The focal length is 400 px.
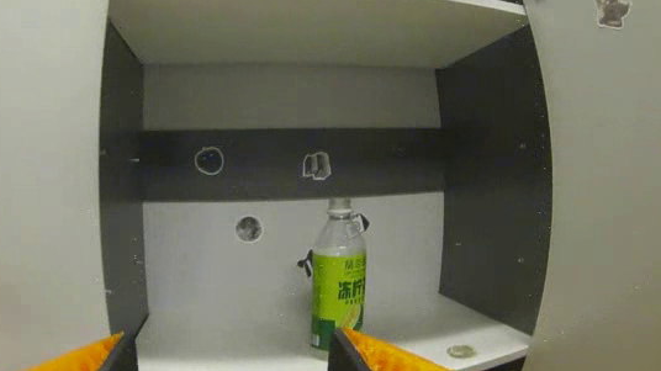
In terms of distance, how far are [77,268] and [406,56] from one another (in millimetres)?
518

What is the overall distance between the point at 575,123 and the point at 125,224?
1.686ft

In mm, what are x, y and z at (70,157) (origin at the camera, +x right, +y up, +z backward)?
(-170, 20, -224)

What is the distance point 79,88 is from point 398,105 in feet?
1.629

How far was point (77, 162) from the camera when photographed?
0.234 meters

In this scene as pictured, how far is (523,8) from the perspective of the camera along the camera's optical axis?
0.394 m

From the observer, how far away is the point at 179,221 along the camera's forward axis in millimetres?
542

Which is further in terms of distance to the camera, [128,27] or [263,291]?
[263,291]

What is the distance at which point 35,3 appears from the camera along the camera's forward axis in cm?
14.9

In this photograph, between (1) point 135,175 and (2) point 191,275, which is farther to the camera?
(2) point 191,275

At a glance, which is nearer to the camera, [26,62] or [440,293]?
[26,62]

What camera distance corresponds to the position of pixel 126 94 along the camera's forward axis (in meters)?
0.420

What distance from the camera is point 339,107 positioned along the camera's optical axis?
602 mm

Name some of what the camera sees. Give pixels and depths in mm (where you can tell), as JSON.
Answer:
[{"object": "clear bottle", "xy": [338, 275]}, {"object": "small round disc", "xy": [461, 353], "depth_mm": 428}]

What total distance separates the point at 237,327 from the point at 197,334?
0.203ft

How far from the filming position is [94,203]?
27.0cm

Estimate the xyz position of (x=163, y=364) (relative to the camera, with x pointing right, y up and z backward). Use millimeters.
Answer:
(-177, -236, -384)

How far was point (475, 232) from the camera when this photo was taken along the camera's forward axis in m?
0.569
